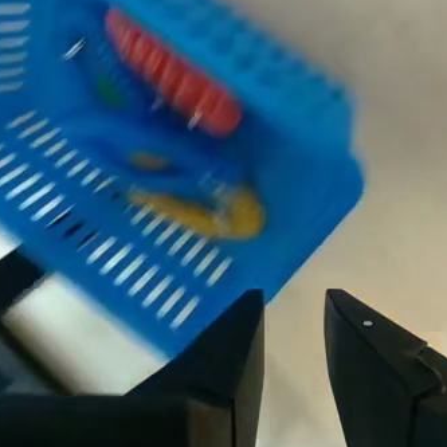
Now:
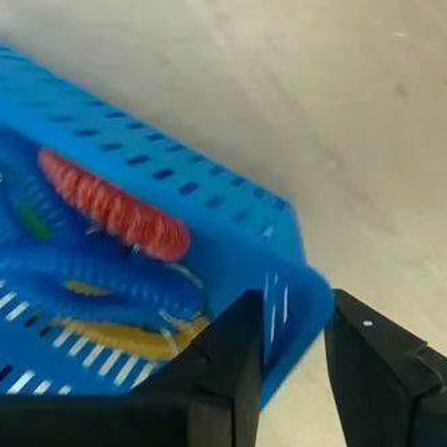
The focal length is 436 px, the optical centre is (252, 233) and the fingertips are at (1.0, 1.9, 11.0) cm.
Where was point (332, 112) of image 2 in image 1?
out of view
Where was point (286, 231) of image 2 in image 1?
[339, 122]
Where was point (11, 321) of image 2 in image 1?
[86, 185]
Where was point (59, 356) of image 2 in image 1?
[124, 220]
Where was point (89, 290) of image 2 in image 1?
[150, 162]
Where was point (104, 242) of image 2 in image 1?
[166, 116]
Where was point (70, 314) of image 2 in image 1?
[134, 183]
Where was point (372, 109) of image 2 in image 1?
out of view
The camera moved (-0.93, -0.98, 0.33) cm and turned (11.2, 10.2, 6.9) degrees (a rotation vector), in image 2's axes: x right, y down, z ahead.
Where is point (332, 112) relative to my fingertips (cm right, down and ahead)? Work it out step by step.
Same point in image 1: out of view, so can't triangulate
Estimated depth ≈ 12.6 cm
Right of the camera = (x − centre x) × depth ÷ focal length = (332 − 252) × 12.6 ÷ 436 = 2.3 cm
Down from the camera = (y − centre y) × depth ÷ focal length = (112 − 233) × 12.6 ÷ 436 = -3.5 cm
From the fingertips = (right, down, depth) − fingertips = (2.3, -3.5, 12.6) − (1.0, 1.9, 11.0) = (1.3, -5.4, 1.6) cm
Is that point where the fingertips would close? no
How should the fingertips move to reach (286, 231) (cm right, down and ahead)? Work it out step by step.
Same point in image 1: (339, 122)
Lens distortion: small
With the camera's turn undone = (339, 122) rotated by (-11.2, -10.2, -6.9) degrees = (251, 206)
Shift in x = 251 − 286 = -35 px
Pixels from centre = 251 − 252 = -1 px
Depth = (focal length × move right − pixels from centre × move ahead) ÷ shift = (436 × (-0.93) − (-1) × 0.33) ÷ (-35) = (-405.48 − (-0.33)) ÷ (-35) = -405.15 ÷ (-35) = 11.6 cm
Right of the camera = (x − centre x) × depth ÷ focal length = (286 − 252) × 11.6 ÷ 436 = 0.9 cm
Down from the camera = (y − centre y) × depth ÷ focal length = (231 − 233) × 11.6 ÷ 436 = -0.1 cm
From the fingertips = (right, down, depth) − fingertips = (0.9, -0.1, 11.6) − (1.0, 1.9, 11.0) = (-0.1, -2.0, 0.6) cm
Is that point where the fingertips would close? maybe
